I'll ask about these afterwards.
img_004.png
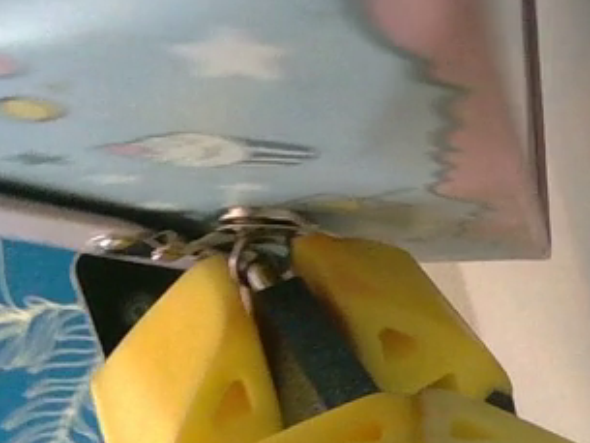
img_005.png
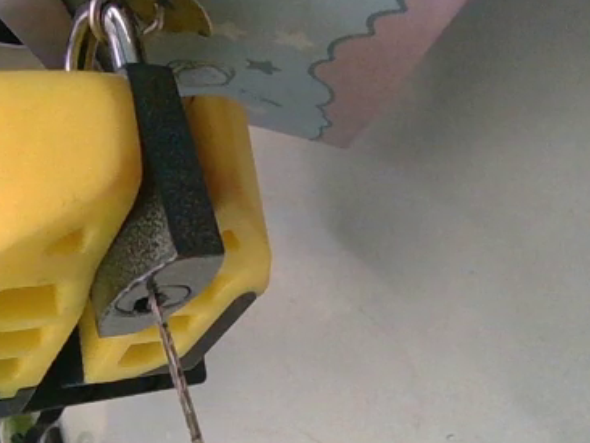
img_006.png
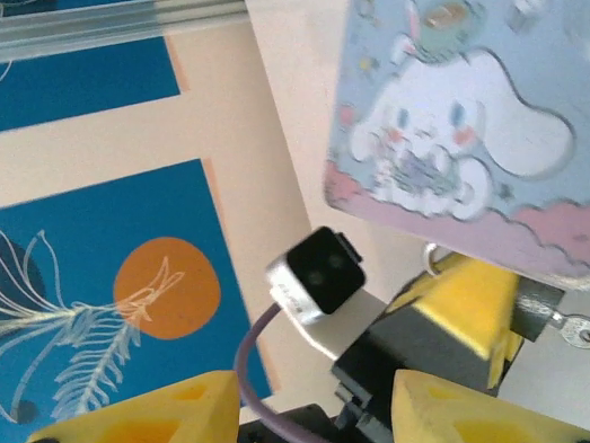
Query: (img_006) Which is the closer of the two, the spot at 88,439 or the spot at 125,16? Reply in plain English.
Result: Comparing the spot at 88,439 with the spot at 125,16, the nearer to the camera is the spot at 88,439.
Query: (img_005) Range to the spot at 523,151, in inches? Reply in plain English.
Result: From where the picture was taken, the spot at 523,151 is about 5.8 inches away.
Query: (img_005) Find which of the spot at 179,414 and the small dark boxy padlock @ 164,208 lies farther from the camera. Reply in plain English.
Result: From the camera's viewpoint, the farther of the spot at 179,414 and the small dark boxy padlock @ 164,208 is the spot at 179,414.
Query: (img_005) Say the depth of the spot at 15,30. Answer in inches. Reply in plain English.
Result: As far as I can tell, the spot at 15,30 is 4.5 inches from the camera.
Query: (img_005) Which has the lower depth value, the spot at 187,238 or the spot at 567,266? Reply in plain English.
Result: Comparing the spot at 187,238 and the spot at 567,266, the smaller distance from the camera belongs to the spot at 187,238.
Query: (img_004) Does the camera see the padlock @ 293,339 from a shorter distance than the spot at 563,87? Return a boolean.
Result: True
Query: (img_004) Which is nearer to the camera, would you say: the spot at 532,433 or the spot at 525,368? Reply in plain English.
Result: Comparing how far the spot at 532,433 and the spot at 525,368 are from the camera, the nearer is the spot at 532,433.
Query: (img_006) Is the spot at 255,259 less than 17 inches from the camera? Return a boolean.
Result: False
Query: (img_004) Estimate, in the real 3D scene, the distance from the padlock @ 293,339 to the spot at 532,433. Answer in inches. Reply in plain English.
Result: Taking depth into account, the padlock @ 293,339 and the spot at 532,433 are 1.4 inches apart.
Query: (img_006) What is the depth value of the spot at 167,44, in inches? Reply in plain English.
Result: The z-distance from the camera to the spot at 167,44 is 28.5 inches.
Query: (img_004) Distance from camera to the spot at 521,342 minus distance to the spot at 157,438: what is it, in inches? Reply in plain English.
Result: Along the viewing axis, the spot at 521,342 lies beyond the spot at 157,438 by 14.2 inches.
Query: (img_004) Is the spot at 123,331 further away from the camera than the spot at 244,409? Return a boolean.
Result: True
